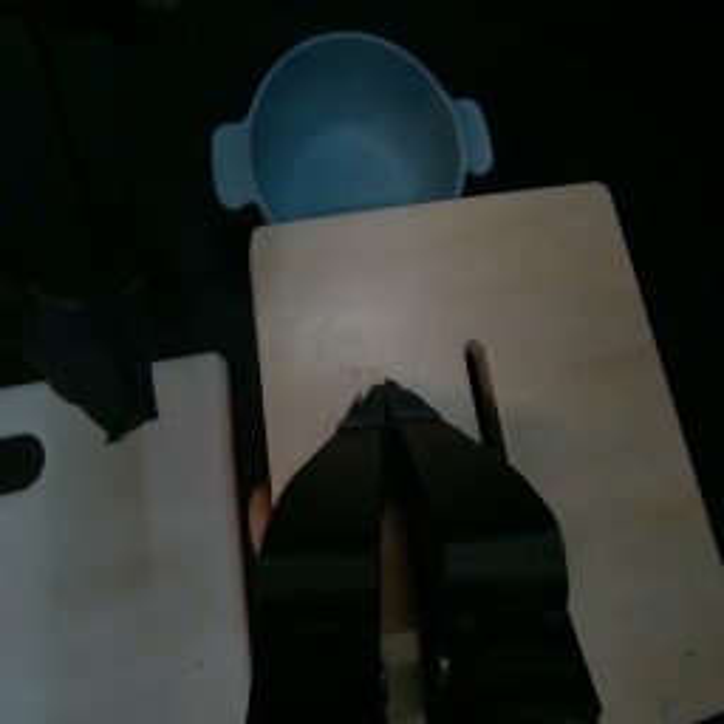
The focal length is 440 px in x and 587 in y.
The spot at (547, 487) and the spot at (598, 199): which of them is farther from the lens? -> The spot at (598, 199)
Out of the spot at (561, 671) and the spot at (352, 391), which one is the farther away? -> The spot at (352, 391)
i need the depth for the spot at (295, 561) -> 7.2 cm
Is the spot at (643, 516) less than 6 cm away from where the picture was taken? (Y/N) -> N
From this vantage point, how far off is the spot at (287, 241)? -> 14.5 cm
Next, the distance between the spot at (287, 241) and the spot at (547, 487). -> 10.1 cm
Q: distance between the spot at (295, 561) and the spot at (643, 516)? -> 12.1 cm
